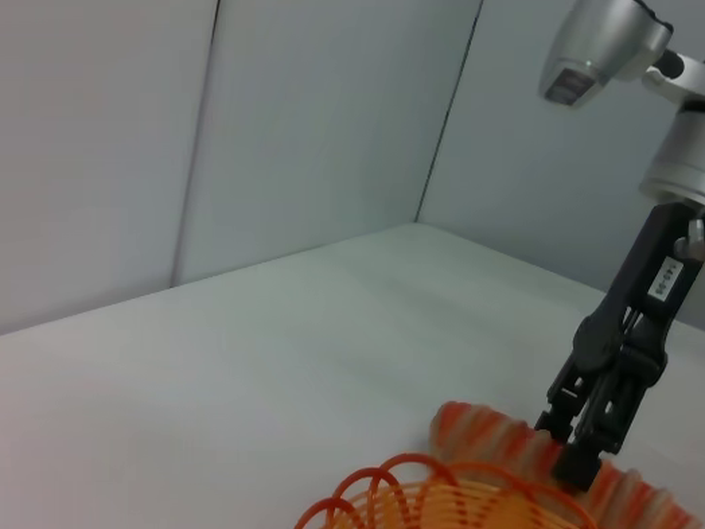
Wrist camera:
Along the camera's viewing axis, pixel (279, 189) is 65.9 cm out.
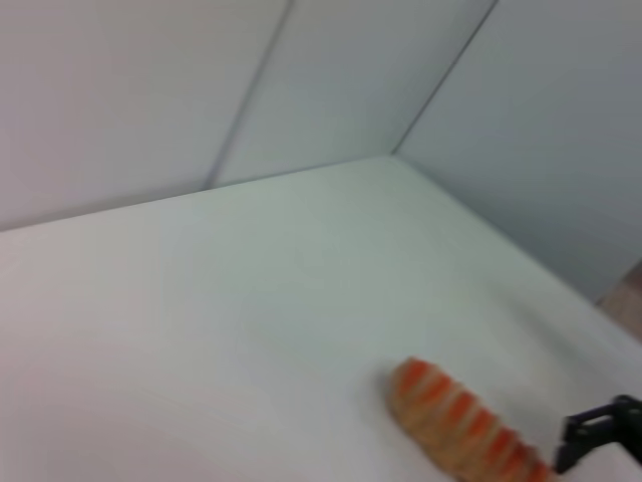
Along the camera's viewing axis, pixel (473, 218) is 80.9 cm out.
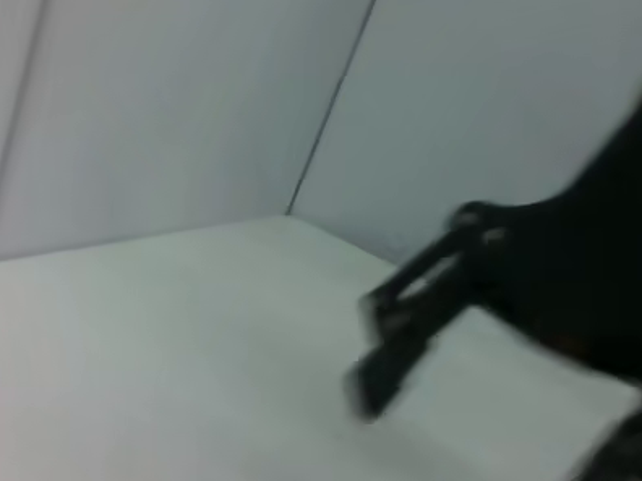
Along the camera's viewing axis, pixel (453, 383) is 65.9 cm out.
